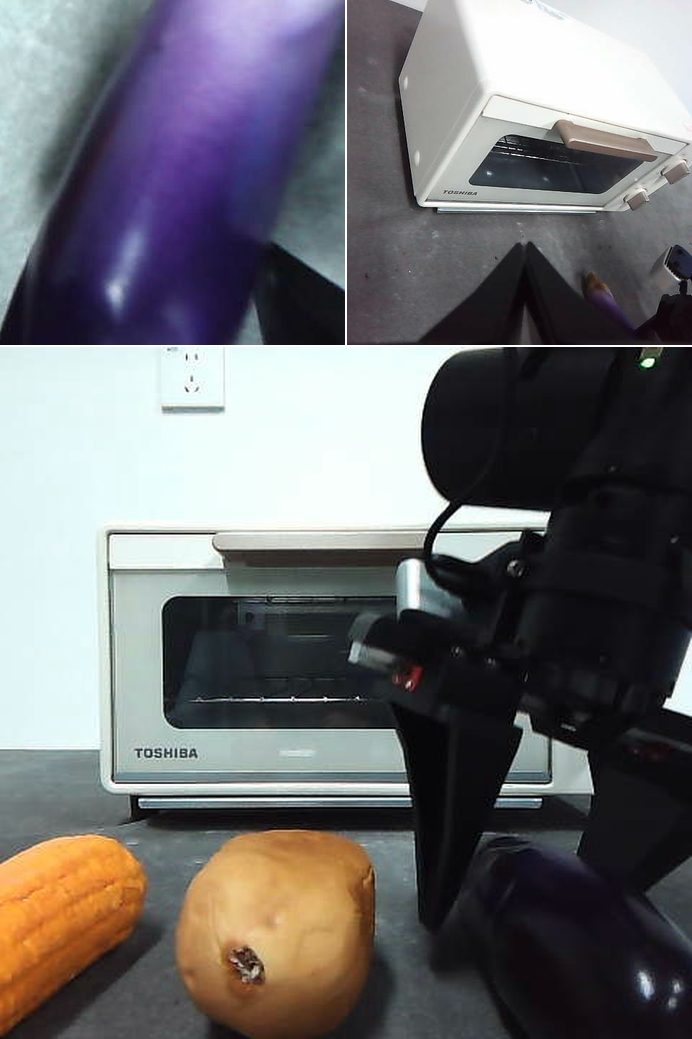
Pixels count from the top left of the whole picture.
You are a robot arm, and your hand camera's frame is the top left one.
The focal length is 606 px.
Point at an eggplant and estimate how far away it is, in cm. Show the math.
Pixel: (193, 183)
Edges: (118, 79), (297, 146)
Size in pixels = √((297 - 118)² + (146 - 79)²) = 191 px
Actual size ≈ 3.1 cm
Distance from the camera = focal length · actual size / size in pixels = 606 · 3.1 / 191 = 9.8 cm
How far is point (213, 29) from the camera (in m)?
0.090
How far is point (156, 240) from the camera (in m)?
0.090
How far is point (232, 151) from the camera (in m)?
0.091
